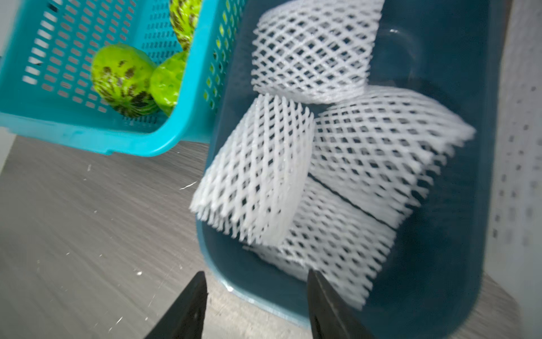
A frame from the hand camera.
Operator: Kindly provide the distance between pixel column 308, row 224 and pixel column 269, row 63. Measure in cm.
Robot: ~11.9 centimeters
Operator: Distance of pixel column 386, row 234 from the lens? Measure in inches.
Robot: ~4.9 inches
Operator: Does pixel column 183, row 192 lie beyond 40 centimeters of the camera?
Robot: Nope
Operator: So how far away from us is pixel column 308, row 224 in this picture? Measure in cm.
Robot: ~13.7 centimeters
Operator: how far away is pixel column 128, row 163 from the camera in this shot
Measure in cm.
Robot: ~27.1 centimeters
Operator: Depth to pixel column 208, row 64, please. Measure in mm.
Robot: ~114 millimeters
